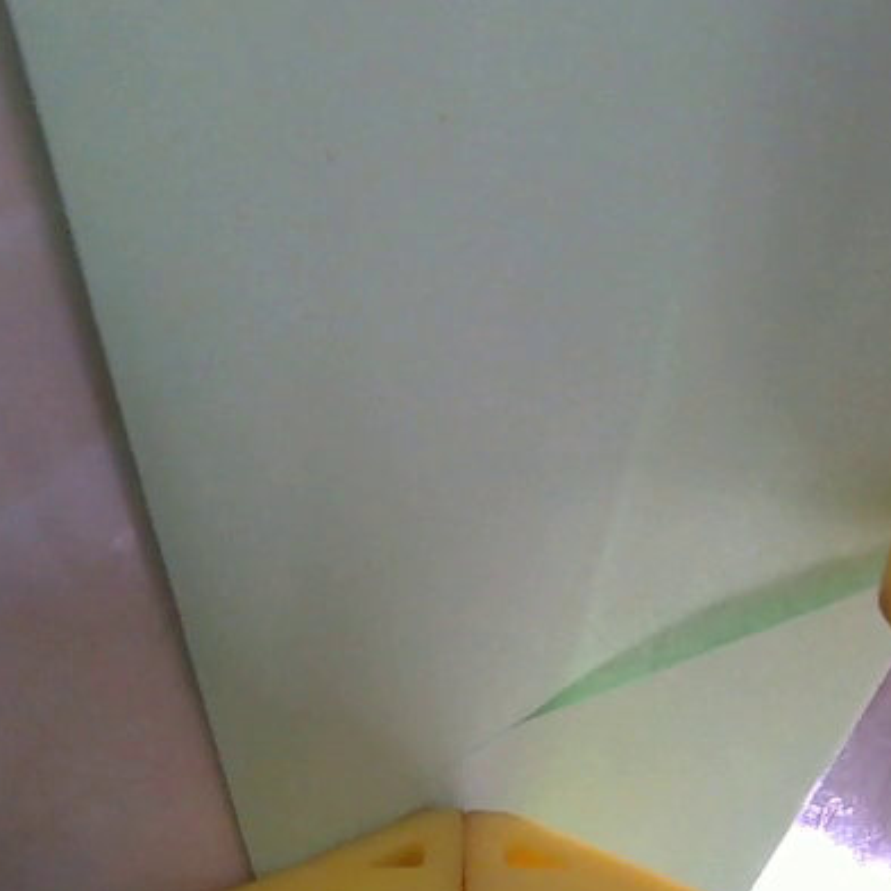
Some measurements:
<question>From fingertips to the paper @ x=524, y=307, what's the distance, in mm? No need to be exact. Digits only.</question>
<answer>56</answer>
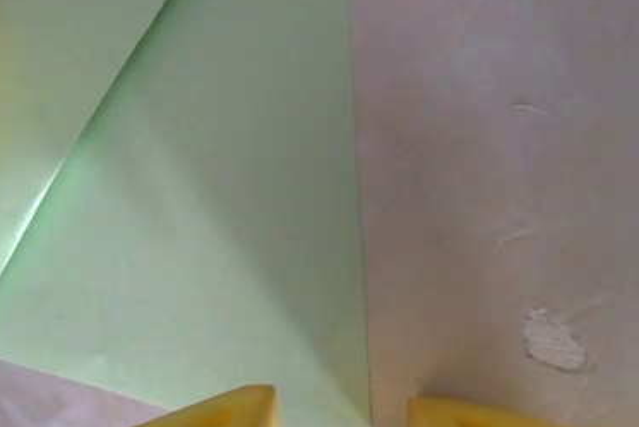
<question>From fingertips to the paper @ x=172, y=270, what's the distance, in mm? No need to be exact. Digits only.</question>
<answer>37</answer>
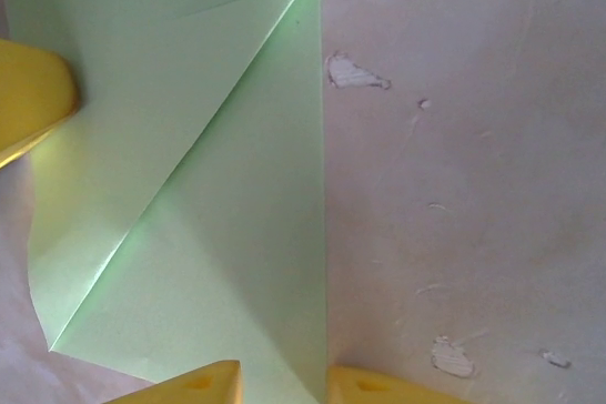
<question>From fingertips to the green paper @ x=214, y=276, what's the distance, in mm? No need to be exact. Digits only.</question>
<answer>29</answer>
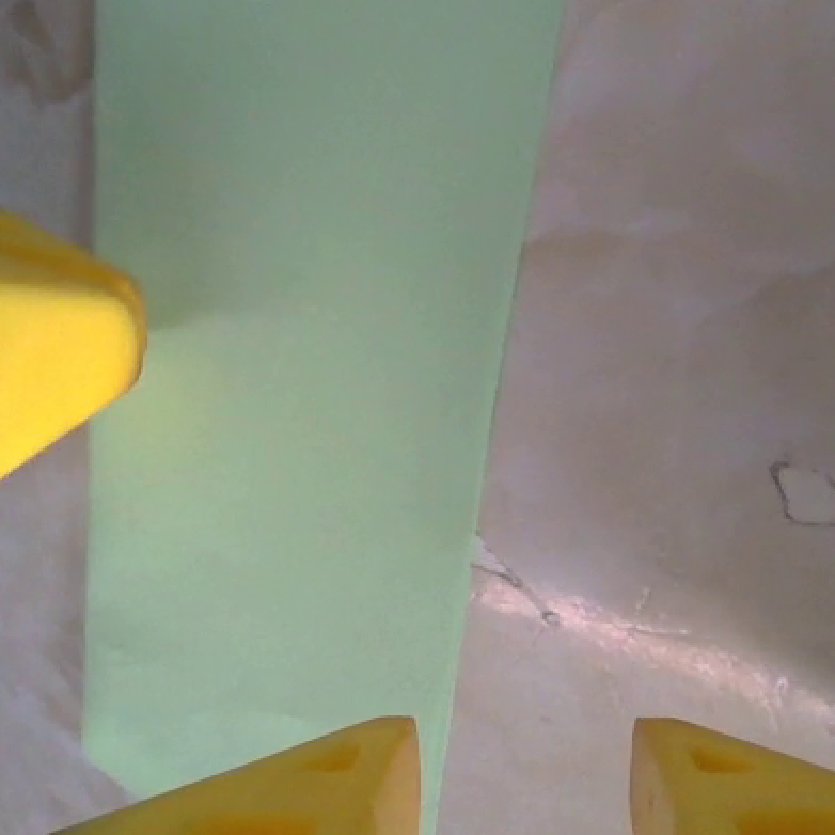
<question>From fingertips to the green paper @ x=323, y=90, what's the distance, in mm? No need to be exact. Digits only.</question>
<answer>103</answer>
